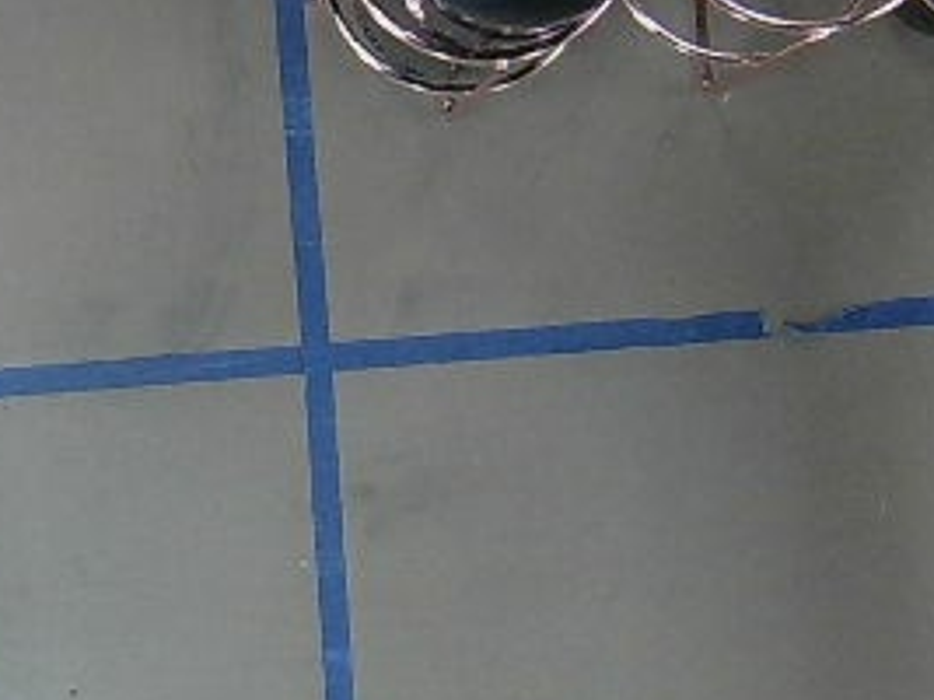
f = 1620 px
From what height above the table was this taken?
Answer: The camera is at 55.5cm.
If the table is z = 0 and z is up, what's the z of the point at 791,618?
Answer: It's 0.0cm up.
